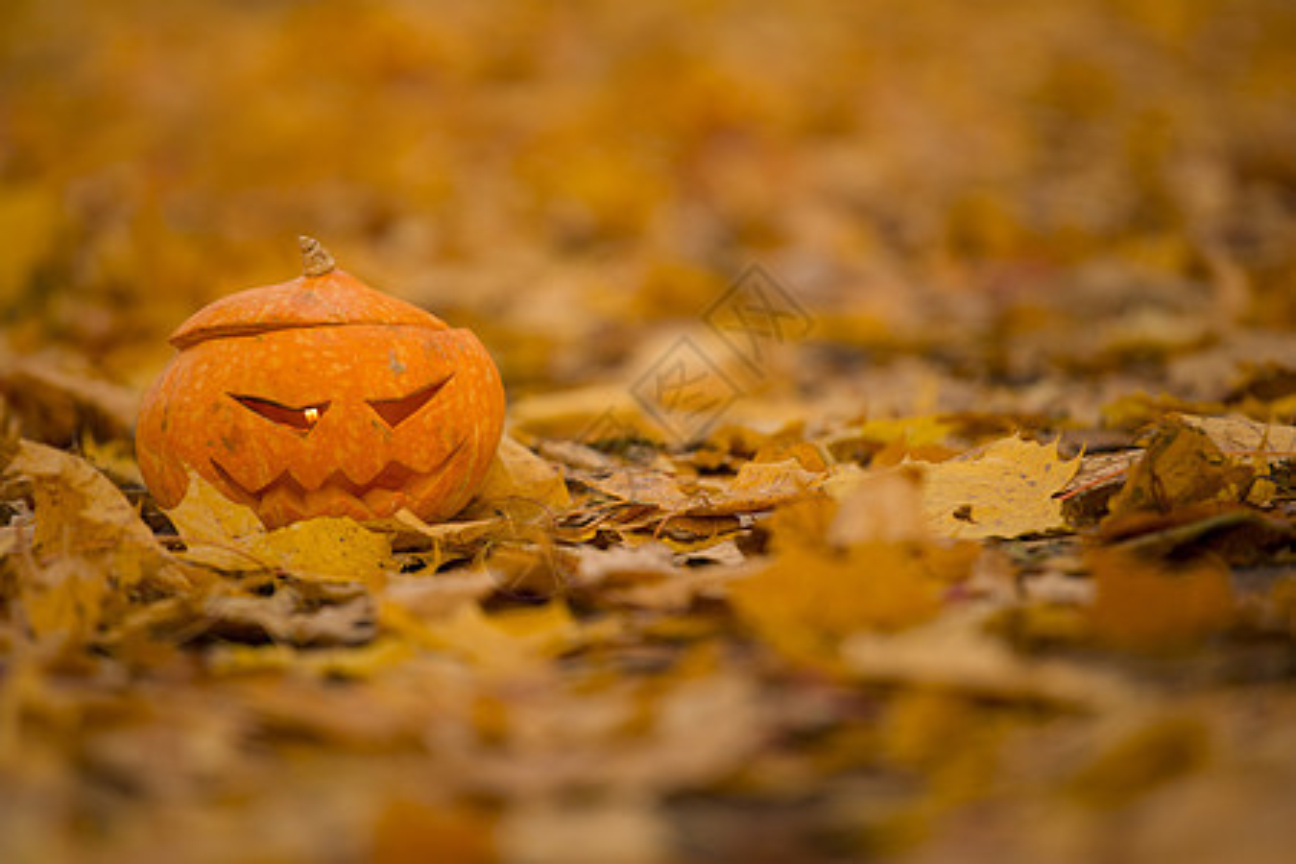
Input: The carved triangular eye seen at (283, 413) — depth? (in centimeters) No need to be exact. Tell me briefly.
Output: 74 centimetres, roughly.
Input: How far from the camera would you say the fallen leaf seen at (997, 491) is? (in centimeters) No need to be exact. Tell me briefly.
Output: Roughly 73 centimetres from the viewpoint.
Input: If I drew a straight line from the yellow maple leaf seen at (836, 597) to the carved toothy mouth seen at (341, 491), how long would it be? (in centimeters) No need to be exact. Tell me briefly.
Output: My estimate is 31 centimetres.
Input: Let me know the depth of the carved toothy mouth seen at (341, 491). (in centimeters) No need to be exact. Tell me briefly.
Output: 74 centimetres from the camera.
